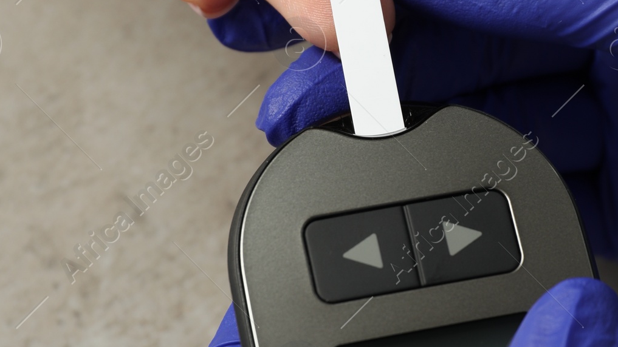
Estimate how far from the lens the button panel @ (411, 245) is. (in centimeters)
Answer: Roughly 18.2 centimeters
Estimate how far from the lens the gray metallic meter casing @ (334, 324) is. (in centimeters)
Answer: Roughly 17.7 centimeters
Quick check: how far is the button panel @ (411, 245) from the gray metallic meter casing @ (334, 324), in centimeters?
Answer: Roughly 1.7 centimeters
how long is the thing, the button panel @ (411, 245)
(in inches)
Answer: Roughly 1.3 inches
